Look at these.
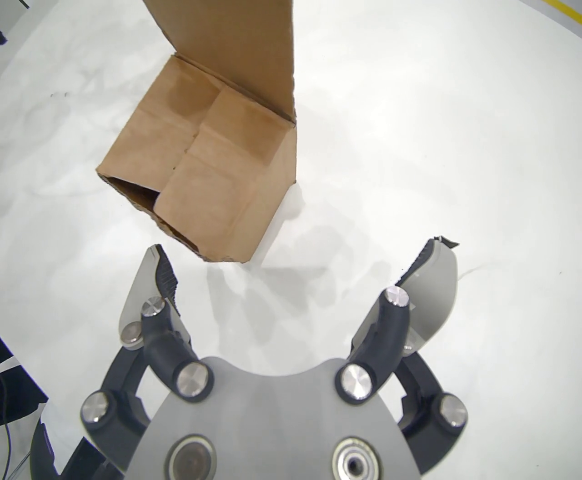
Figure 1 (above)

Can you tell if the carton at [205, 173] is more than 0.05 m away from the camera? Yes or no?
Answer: yes
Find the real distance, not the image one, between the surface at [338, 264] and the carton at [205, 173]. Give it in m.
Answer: approximately 0.117 m
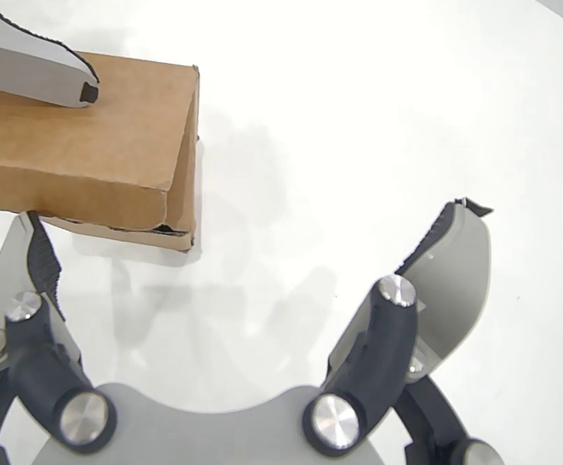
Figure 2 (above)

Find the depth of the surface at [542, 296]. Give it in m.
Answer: approximately 0.258 m
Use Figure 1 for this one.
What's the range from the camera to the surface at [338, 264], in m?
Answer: approximately 0.171 m
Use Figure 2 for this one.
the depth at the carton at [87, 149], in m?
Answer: approximately 0.100 m
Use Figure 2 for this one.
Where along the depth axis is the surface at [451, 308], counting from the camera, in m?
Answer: approximately 0.085 m
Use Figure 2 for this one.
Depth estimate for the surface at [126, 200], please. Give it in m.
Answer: approximately 0.103 m
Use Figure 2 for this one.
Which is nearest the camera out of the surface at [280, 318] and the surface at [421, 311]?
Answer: the surface at [421, 311]
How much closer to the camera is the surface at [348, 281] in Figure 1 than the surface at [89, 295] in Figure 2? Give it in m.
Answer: 0.031 m
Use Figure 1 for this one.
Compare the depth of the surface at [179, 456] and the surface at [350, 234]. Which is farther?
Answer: the surface at [350, 234]
